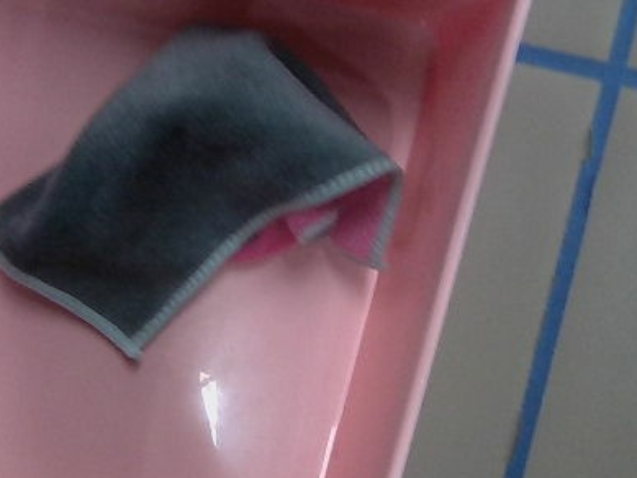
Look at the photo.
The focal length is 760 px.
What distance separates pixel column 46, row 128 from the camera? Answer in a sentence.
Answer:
The distance between the lens and pixel column 46, row 128 is 368 mm.
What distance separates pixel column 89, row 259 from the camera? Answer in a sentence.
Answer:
The distance between the lens and pixel column 89, row 259 is 356 mm.
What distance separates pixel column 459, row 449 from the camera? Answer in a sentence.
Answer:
The distance between the lens and pixel column 459, row 449 is 393 mm.
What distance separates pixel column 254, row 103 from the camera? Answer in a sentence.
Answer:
The distance between the lens and pixel column 254, row 103 is 317 mm.
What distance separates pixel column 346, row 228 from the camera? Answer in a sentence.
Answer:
The distance between the lens and pixel column 346, row 228 is 350 mm.
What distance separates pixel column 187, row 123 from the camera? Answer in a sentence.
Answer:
The distance between the lens and pixel column 187, row 123 is 325 mm.
